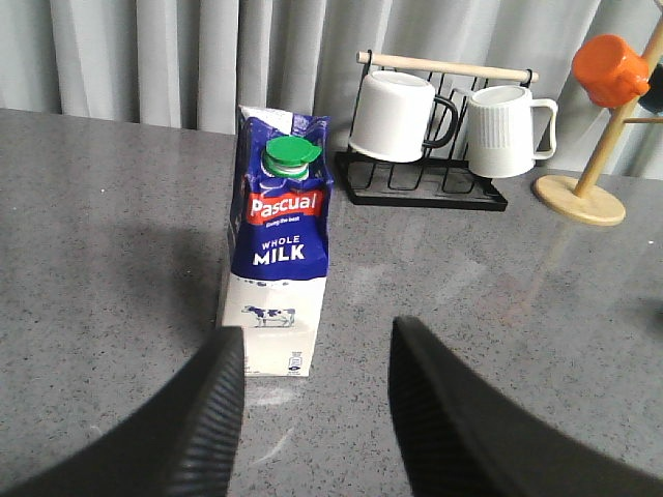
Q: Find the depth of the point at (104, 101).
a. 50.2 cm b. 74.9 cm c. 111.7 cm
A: b
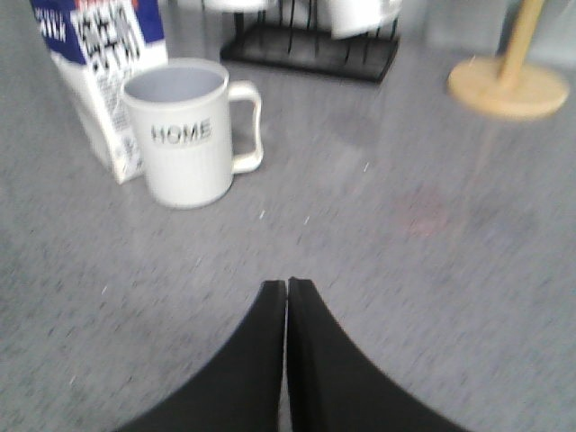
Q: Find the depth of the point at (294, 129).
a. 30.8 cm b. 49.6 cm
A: b
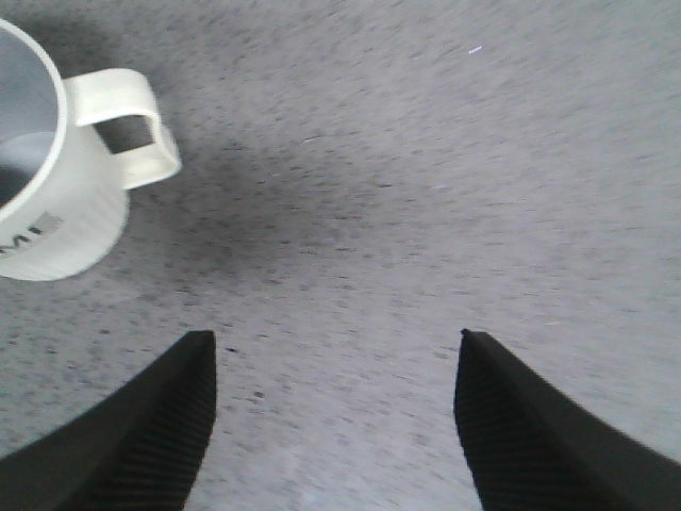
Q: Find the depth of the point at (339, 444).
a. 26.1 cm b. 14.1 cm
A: a
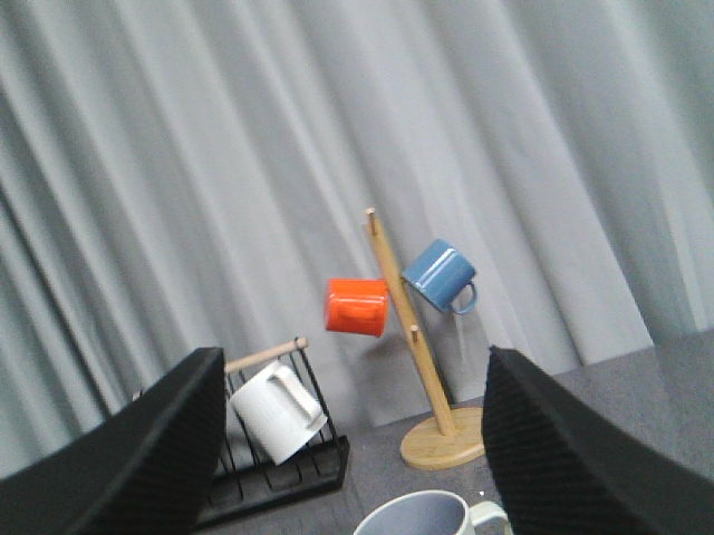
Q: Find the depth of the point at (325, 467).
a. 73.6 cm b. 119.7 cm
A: a
